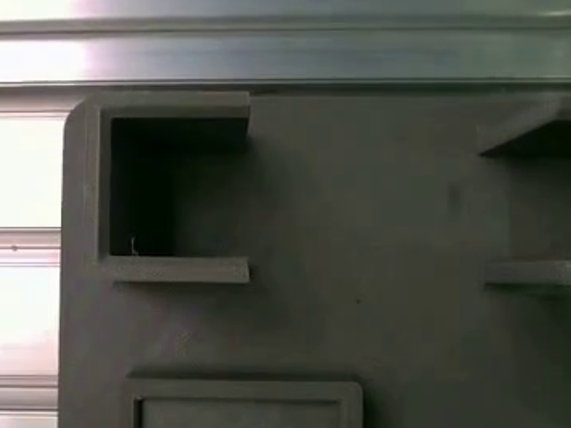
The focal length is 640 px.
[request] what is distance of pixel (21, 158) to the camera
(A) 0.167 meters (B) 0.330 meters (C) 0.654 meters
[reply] (A)
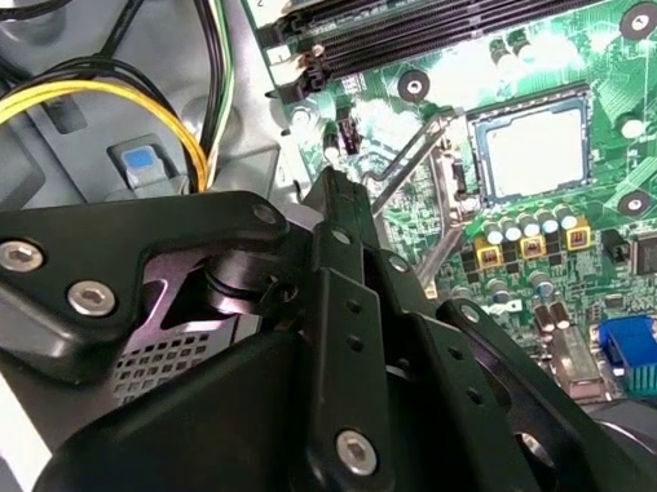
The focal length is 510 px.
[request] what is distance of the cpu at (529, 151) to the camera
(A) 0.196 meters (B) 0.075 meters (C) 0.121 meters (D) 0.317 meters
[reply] (A)
